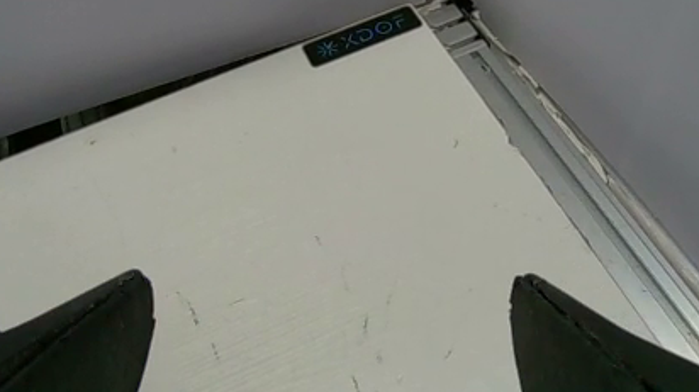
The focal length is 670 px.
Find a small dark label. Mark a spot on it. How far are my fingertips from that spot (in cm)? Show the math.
Where the fingertips would meet: at (330, 289), depth ≈ 14.9 cm
Small dark label: at (375, 31), depth ≈ 62.0 cm
Forward = object depth - fingertip depth = 62.0 - 14.9 = 47.1 cm
Right of the fingertips ≈ 2.2 cm
Down from the fingertips ≈ -18.8 cm
Total distance = √(forward² + right² + down²) = √(47.1² + 2.2² + (-18.8)²) = 50.8 cm
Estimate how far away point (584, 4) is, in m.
0.48
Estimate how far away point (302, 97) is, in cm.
58.6
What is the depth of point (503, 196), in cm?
50.0
